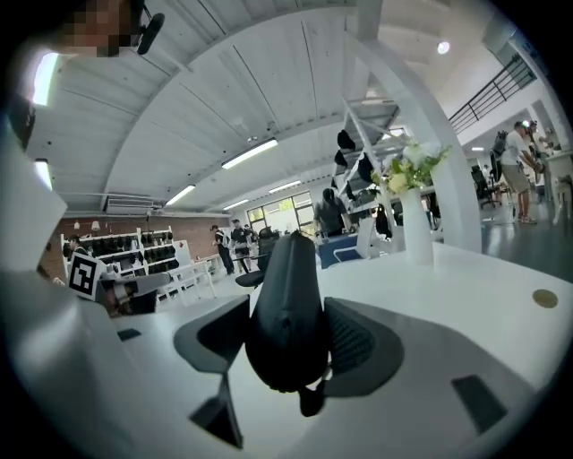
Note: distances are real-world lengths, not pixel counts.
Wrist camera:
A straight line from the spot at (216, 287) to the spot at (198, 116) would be 372 cm long.
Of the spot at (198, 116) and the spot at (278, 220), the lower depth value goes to the spot at (198, 116).
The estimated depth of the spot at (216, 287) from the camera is 319 cm.
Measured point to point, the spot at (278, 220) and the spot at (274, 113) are 339 cm apart.
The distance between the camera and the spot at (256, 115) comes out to 182 cm.
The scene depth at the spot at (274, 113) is 189 cm.
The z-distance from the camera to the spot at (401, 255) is 47 cm.
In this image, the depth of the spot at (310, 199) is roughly 475 cm.
